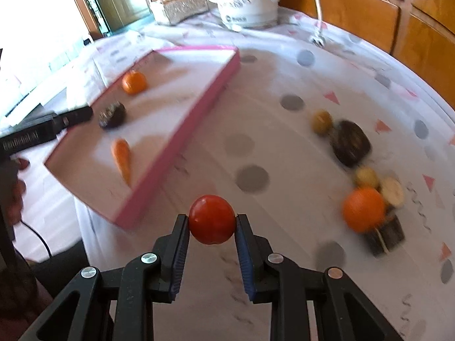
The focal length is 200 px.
[request] If a cloth were dragged sideways across the view toward the right, which would be the final one it met, the carrot or the orange at <364, 207>?
[reply] The orange
[request] Interpolating halfway from the carrot toward the orange at <364, 207>, is the new point to the left or right of where you started?
[reply] Right
[request] Moving straight from the camera at a steady speed, which of the red tomato at <211, 216> or the carrot would be reached sooner?
[reply] The red tomato
[request] Which is nearer to bumping into the top border of the picture: the carrot or the orange at <364, 207>?
[reply] The carrot
[request] If the items were listed from top to bottom as they appear in the image, would the orange at <364, 207> come before the carrot?
[reply] No
